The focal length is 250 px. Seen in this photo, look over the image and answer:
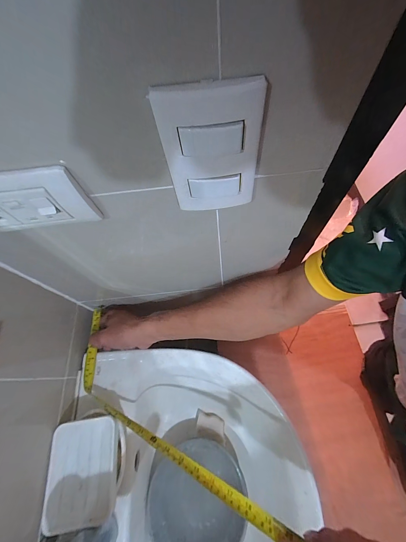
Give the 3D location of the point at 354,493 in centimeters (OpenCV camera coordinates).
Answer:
(36.0, 51.1, 63.9)

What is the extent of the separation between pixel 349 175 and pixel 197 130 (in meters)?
0.155

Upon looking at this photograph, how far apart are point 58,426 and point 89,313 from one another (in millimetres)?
191

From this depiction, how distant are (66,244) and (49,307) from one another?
318 millimetres

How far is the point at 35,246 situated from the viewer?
11.64 inches

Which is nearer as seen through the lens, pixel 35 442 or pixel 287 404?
pixel 35 442

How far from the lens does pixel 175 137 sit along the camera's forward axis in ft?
0.506

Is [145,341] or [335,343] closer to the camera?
[145,341]

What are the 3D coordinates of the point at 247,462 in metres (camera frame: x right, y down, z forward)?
(0.089, 0.365, 0.534)

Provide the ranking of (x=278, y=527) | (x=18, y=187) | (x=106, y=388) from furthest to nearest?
(x=106, y=388), (x=278, y=527), (x=18, y=187)

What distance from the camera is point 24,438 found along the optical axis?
16.24 inches

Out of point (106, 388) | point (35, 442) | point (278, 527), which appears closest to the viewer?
point (278, 527)

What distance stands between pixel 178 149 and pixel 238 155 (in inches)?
1.72

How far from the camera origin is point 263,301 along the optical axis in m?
0.381

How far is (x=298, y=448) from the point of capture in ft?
1.461

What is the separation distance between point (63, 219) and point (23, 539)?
42.7 centimetres

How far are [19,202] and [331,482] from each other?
0.844 metres

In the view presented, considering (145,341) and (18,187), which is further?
(145,341)

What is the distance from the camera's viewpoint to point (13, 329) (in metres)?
0.521

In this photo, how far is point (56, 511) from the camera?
0.390m

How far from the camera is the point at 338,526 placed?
0.611 metres

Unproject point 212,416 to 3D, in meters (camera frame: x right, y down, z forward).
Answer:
(0.023, 0.296, 0.562)

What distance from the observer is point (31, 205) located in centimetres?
20.9
